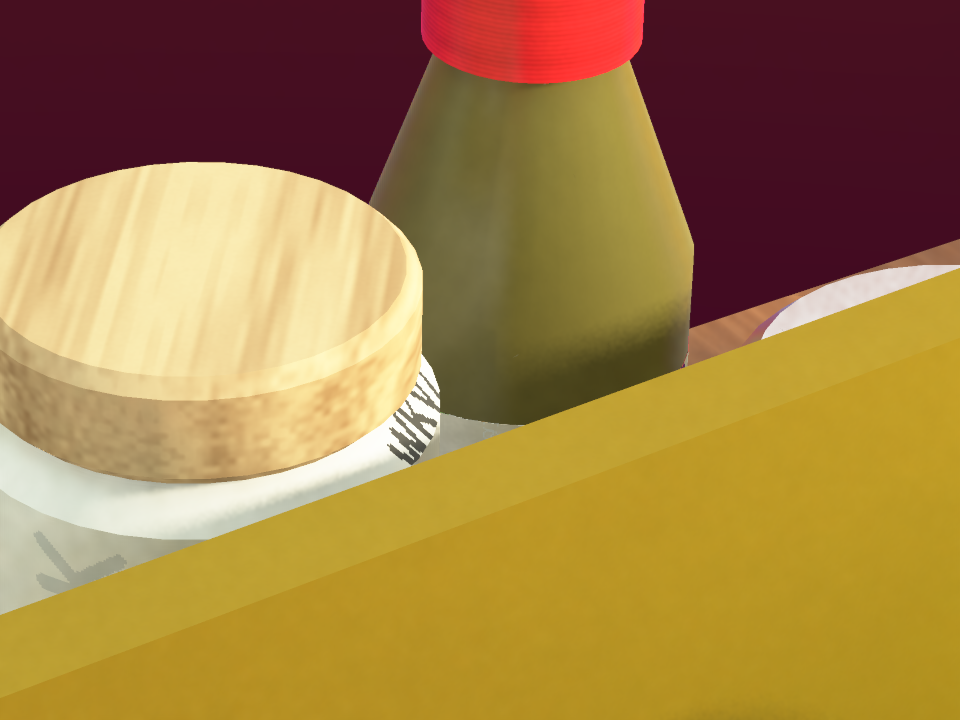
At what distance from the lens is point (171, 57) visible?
2.554 m

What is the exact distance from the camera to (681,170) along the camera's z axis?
2.418 m

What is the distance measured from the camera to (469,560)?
0.387m

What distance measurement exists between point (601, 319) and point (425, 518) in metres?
0.074

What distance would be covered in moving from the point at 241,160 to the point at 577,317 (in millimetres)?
1982

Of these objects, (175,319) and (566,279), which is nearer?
(175,319)

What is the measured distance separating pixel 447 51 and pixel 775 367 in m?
0.065

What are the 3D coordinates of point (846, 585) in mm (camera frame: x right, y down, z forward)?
(47, 29, 430)

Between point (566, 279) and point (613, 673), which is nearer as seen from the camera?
point (613, 673)

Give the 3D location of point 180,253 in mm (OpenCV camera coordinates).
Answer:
(-37, -13, 412)

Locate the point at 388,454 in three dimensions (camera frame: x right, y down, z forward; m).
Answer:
(-0.011, 0.012, 0.407)

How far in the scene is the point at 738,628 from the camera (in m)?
0.421

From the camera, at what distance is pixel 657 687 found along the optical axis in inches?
16.44

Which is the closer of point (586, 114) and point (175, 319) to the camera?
point (175, 319)

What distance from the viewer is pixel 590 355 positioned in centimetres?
45.3

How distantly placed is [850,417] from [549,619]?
4.7cm

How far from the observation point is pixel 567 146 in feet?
1.457

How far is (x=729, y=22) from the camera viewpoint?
8.615 feet

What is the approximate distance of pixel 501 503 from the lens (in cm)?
38.7

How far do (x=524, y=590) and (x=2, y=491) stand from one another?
0.211 feet
